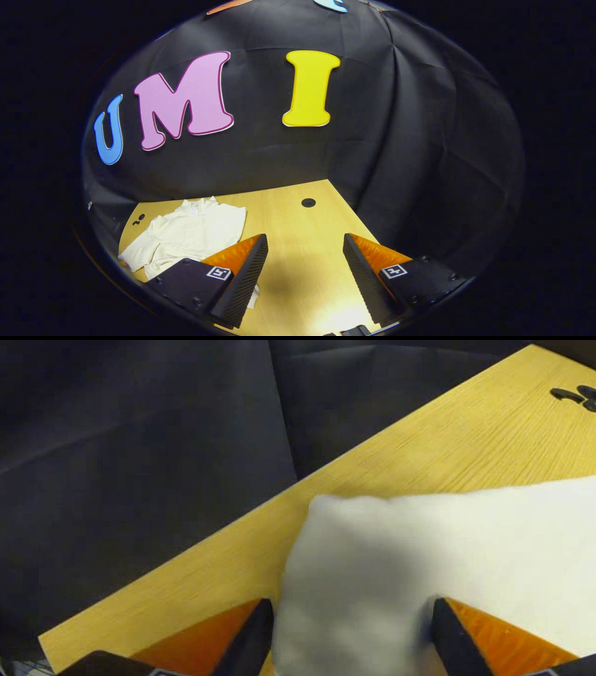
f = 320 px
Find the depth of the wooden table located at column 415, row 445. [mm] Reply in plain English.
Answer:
The wooden table located at column 415, row 445 sits 238 mm from the camera.
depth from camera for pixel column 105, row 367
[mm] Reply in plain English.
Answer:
Along the camera's viewing axis, pixel column 105, row 367 is 392 mm out.
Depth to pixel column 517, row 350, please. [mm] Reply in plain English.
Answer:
From the lens, pixel column 517, row 350 is about 393 mm away.
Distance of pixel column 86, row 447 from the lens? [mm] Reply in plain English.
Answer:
From the viewpoint of this photo, pixel column 86, row 447 is 457 mm away.
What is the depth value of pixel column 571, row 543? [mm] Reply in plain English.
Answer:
The estimated depth of pixel column 571, row 543 from the camera is 146 mm.
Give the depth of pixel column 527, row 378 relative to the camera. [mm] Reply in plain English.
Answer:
Pixel column 527, row 378 lies at roughly 297 mm from the camera.
